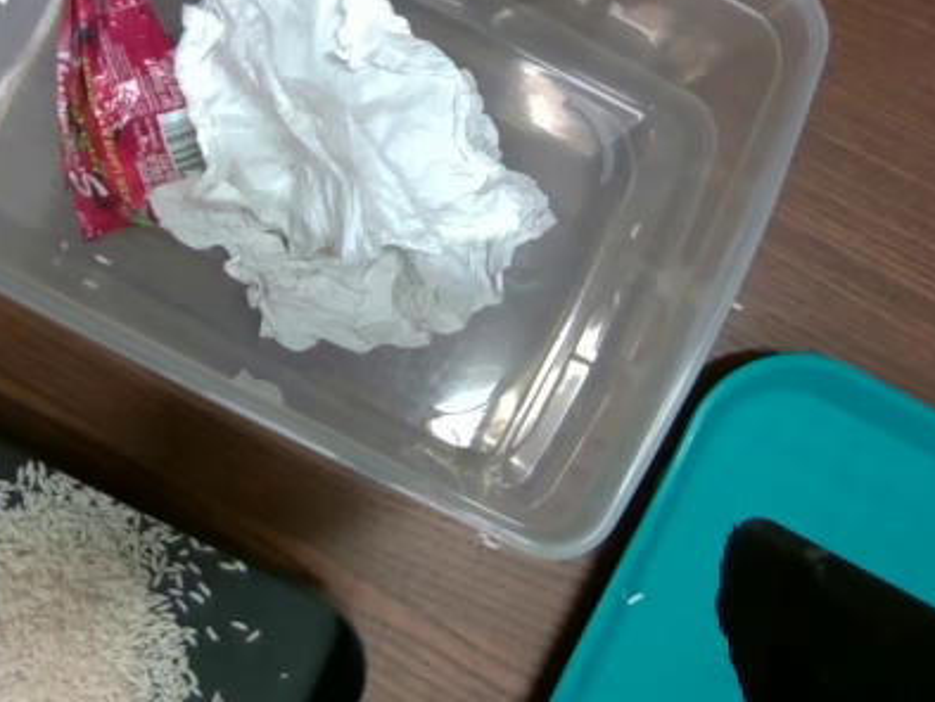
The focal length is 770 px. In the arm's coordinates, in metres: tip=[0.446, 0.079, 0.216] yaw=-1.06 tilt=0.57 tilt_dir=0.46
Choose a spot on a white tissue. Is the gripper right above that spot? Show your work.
White tissue: at (366, 212)
Going straight down, the gripper lands at: (333, 424)
Error right in the picture ≈ 0.011 m
Error up in the picture ≈ 0.081 m
Picture right, in the arm's axes = (cos(yaw), sin(yaw)) = (cos(-1.06), sin(-1.06)) = (0.489, -0.872)
Picture up, in the arm's axes = (-sin(yaw), cos(yaw)) = (0.872, 0.489)
Move = error right · picture right + error up · picture up = 0.011 · (0.489, -0.872) + 0.081 · (0.872, 0.489) = (0.076, 0.030) m
Target = tip + move = (0.446, 0.079) + (0.076, 0.030) = (0.522, 0.109) m
Length of the move = √(0.076² + 0.030²) = 0.082 m
Lined up (within 0.02 m)? 0.082 ≥ 0.02, so no
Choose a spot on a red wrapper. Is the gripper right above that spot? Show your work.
Red wrapper: at (124, 122)
Going straight down, the gripper lands at: (333, 424)
Error right in the picture ≈ -0.082 m
Error up in the picture ≈ 0.116 m
Picture right, in the arm's axes = (cos(yaw), sin(yaw)) = (cos(-1.06), sin(-1.06)) = (0.489, -0.872)
Picture up, in the arm's axes = (-sin(yaw), cos(yaw)) = (0.872, 0.489)
Move = error right · picture right + error up · picture up = -0.082 · (0.489, -0.872) + 0.116 · (0.872, 0.489) = (0.061, 0.128) m
Target = tip + move = (0.446, 0.079) + (0.061, 0.128) = (0.507, 0.207) m
Length of the move = √(0.061² + 0.128²) = 0.142 m
Lined up (within 0.02 m)? 0.142 ≥ 0.02, so no
